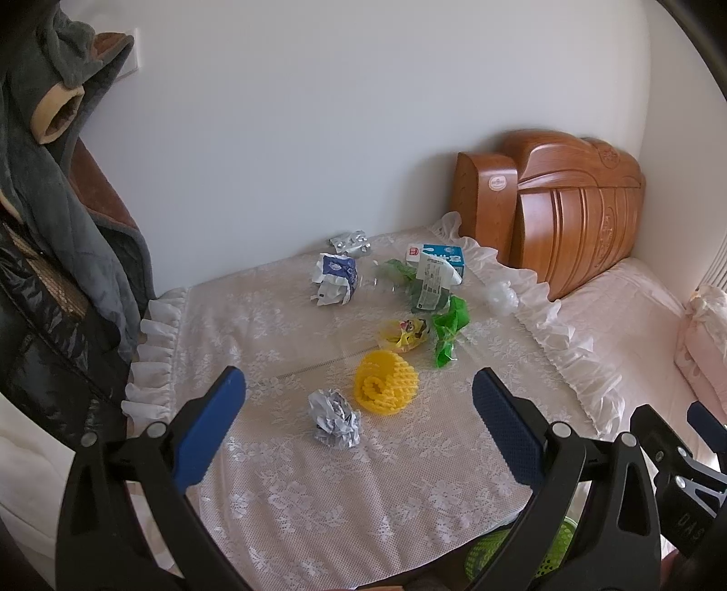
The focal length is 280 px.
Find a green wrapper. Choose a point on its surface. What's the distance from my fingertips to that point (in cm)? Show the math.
Where the fingertips would meet: at (357, 369), depth ≈ 13.1 cm
Green wrapper: at (448, 331), depth ≈ 36.3 cm
Ahead = object depth - fingertip depth = 36.3 - 13.1 = 23.2 cm
Right of the fingertips ≈ 12.2 cm
Down from the fingertips ≈ 1.3 cm
Straight-line distance = √(ahead² + right² + down²) = √(23.2² + 12.2² + 1.3²) = 26.2 cm
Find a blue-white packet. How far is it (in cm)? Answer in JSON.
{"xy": [335, 278], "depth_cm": 44.8}
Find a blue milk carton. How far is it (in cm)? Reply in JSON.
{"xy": [454, 254], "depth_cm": 49.6}
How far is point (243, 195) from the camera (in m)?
0.491
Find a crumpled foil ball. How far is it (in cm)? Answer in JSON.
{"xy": [335, 419], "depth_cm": 28.3}
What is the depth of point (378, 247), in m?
0.608
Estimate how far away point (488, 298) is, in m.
0.430
